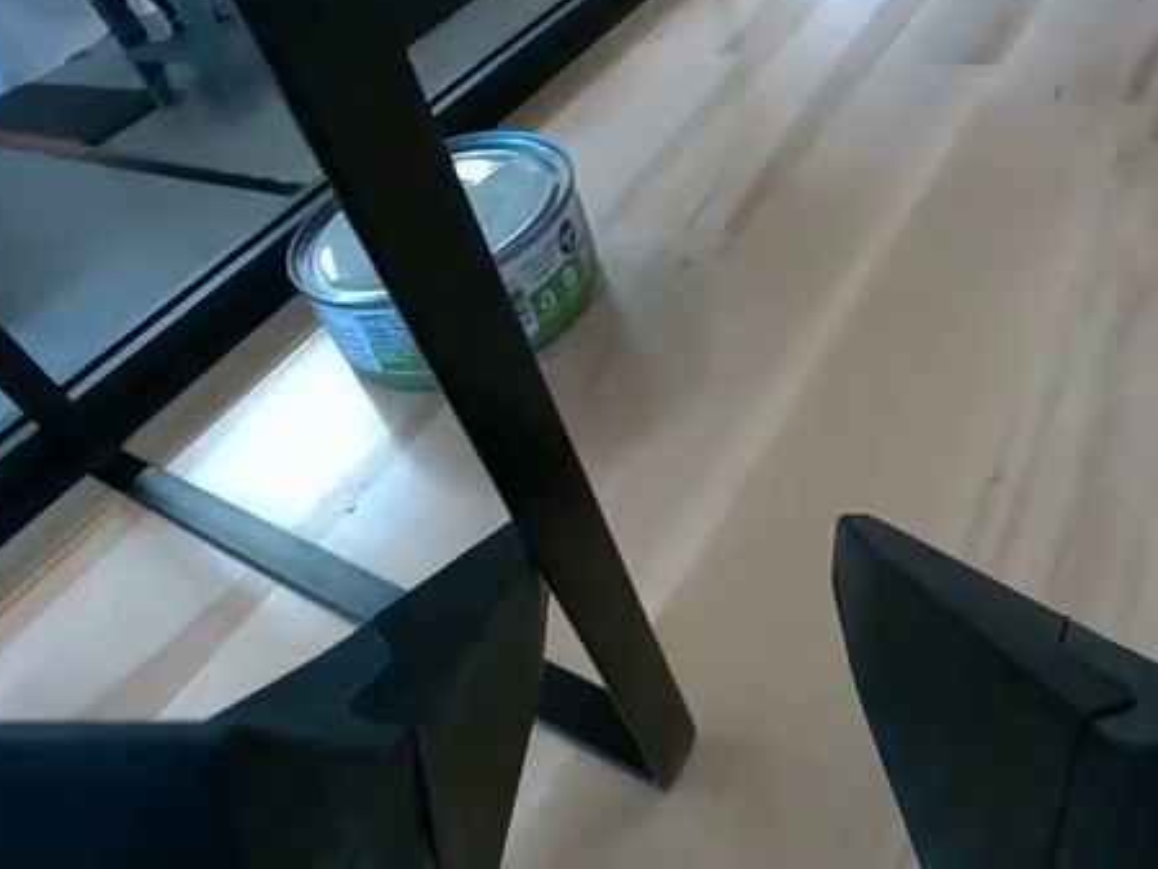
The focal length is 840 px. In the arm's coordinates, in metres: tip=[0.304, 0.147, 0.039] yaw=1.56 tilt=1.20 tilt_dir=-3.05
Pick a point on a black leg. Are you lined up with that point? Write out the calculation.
Black leg: at (473, 354)
Going straight down, the gripper lands at: (762, 740)
Gap right in the image ≈ -0.013 m
Gap up in the image ≈ -0.007 m (measured parallel to the ground, though from here the point appears above the landing spot)
Image right, in the arm's axes = (cos(yaw), sin(yaw)) = (cos(1.56), sin(1.56)) = (0.011, 1.000)
Image up, in the arm's axes = (-sin(yaw), cos(yaw)) = (-1.000, 0.011)
Move = gap right × image right + gap up × image up = -0.013 × (0.011, 1.000) + (-0.007) × (-1.000, 0.011) = (0.007, -0.013) m
New position = tip + move = (0.304, 0.147) + (0.007, -0.013) = (0.311, 0.134) m
Distance to move = √(0.007² + (-0.013)²) = 0.015 m
Lined up (within 0.02 m)? 0.015 < 0.02, so yes
